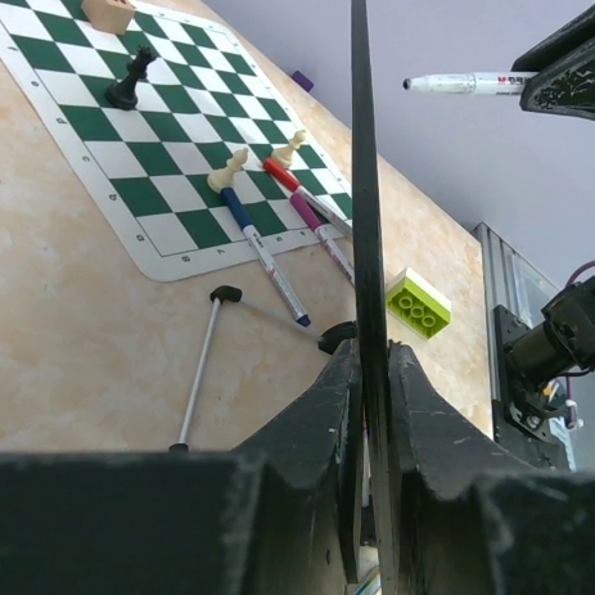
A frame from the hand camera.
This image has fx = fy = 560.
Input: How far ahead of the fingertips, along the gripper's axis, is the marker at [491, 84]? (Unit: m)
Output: Roughly 0.14 m.
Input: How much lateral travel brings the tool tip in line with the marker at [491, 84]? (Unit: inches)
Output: Right: 2 in.
